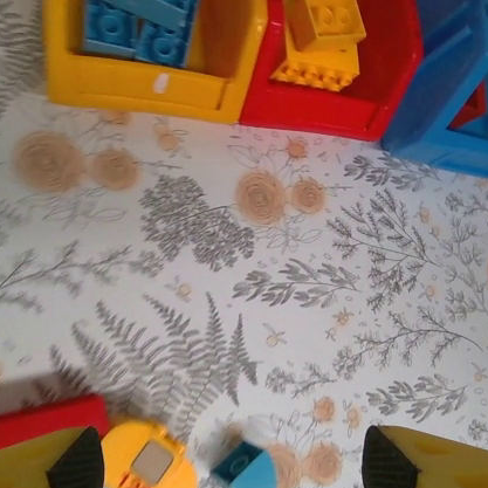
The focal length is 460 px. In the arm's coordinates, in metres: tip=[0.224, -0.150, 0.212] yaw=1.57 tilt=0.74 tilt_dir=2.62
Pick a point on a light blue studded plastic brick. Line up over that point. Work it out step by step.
Light blue studded plastic brick: pixel (169, 18)
Spot straight below the gripper: (101, 395)
Offset right in the image: about 0.030 m
Offset up in the image: about 0.228 m
Image right, in the arm's axes = (cos(yaw), sin(yaw)) = (cos(1.57), sin(1.57)) = (0.001, 1.000)
Image up, in the arm's axes = (-sin(yaw), cos(yaw)) = (-1.000, 0.001)
Move = offset right * image right + offset up * image up = 0.030 * (0.001, 1.000) + 0.228 * (-1.000, 0.001) = (-0.228, 0.030) m
New position = tip + move = (0.224, -0.150) + (-0.228, 0.030) = (-0.004, -0.120) m
Length of the move = sqrt((-0.228)^2 + 0.030^2) = 0.230 m
Lined up already (within 0.02 m)? 0.230 >= 0.02, so no
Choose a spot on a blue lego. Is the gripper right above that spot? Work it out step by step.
Blue lego: pixel (247, 473)
Spot straight below the gripper: (101, 395)
Offset right in the image: about 0.086 m
Offset up in the image: about -0.049 m
Image right, in the arm's axes = (cos(yaw), sin(yaw)) = (cos(1.57), sin(1.57)) = (0.001, 1.000)
Image up, in the arm's axes = (-sin(yaw), cos(yaw)) = (-1.000, 0.001)
Move = offset right * image right + offset up * image up = 0.086 * (0.001, 1.000) + (-0.049) * (-1.000, 0.001) = (0.049, 0.086) m
New position = tip + move = (0.224, -0.150) + (0.049, 0.086) = (0.273, -0.064) m
Length of the move = sqrt(0.049^2 + 0.086^2) = 0.099 m
Lined up (within 0.02 m)? 0.099 >= 0.02, so no
